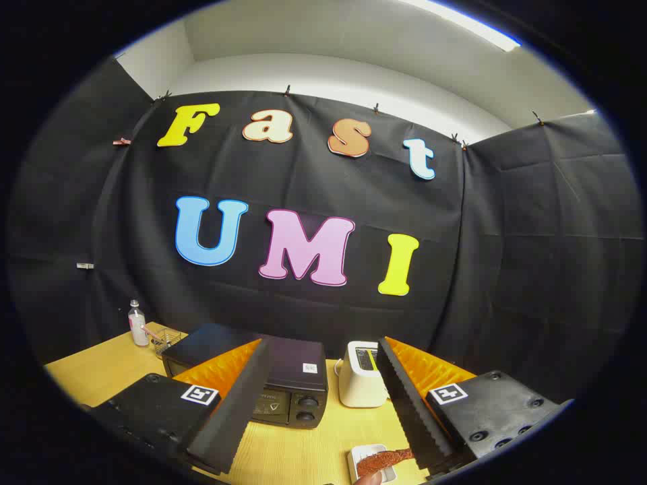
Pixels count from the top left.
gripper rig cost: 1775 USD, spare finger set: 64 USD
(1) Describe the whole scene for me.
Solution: A fisheye view shows two gripper jaws with orange inner faces and square markers over a light wood table. On the table are a dark boxy appliance with knobs, a white appliance, a bottle and a reddish-brown item on something white near the bottom edge. Black cloth hangs behind, with colourful letters spelling "Fast UMI".
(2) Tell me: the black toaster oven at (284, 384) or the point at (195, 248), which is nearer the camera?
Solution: black toaster oven at (284, 384)
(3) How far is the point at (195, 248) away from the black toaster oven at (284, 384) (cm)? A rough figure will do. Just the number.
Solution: 71
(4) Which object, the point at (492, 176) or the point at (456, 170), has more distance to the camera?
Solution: point at (456, 170)
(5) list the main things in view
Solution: Gripper jaws, black oven-like appliance, white appliance, bottle, table, black curtain, colourful letters
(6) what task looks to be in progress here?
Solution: Gripper reaching toward items on a table
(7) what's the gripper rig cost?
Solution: The gripper rig costs 1775 USD.
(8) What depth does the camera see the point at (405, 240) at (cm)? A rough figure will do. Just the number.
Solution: 93
